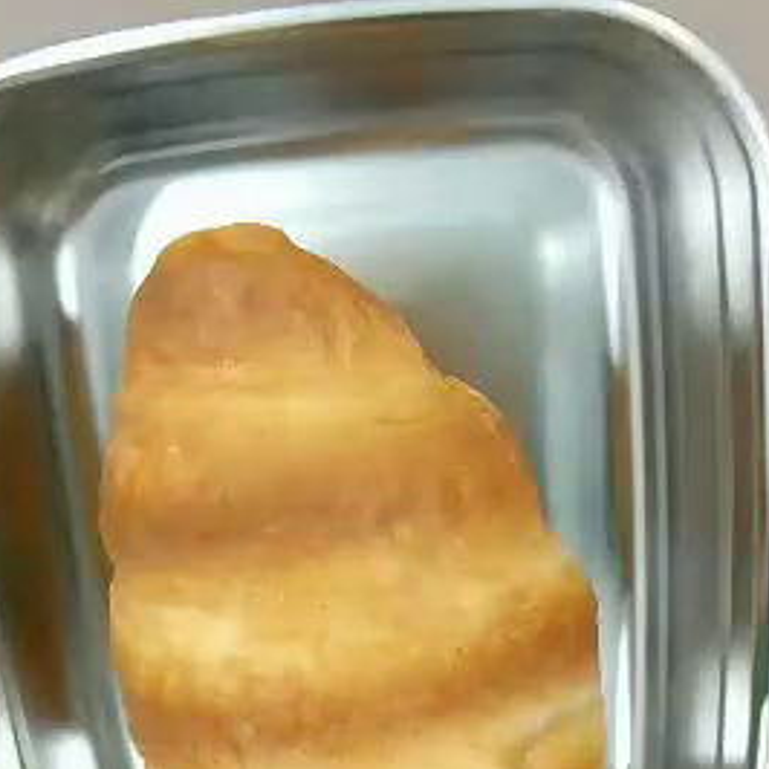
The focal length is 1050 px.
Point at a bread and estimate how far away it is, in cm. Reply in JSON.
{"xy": [354, 617], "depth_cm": 9.5}
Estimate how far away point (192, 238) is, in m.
0.102
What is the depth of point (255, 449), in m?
0.095
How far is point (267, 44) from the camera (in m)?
0.130
